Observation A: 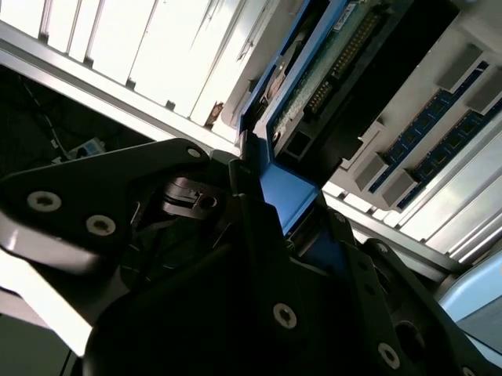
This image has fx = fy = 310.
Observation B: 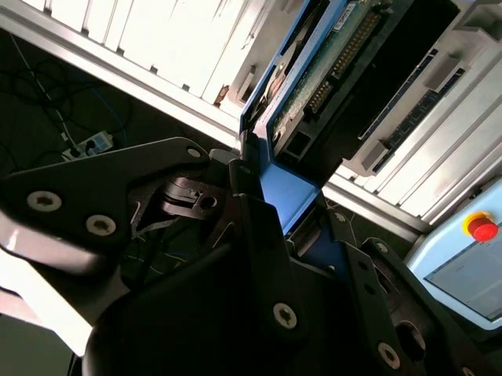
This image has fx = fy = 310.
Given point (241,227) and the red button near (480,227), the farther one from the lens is the red button near (480,227).
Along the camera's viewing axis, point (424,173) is 15.9 inches out.
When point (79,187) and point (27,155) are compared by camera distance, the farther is point (27,155).
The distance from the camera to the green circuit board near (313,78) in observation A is 5.1 inches.
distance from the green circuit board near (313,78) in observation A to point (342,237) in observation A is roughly 2.6 inches
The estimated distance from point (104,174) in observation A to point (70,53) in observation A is 10.0 inches.
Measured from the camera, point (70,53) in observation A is 10.7 inches away.
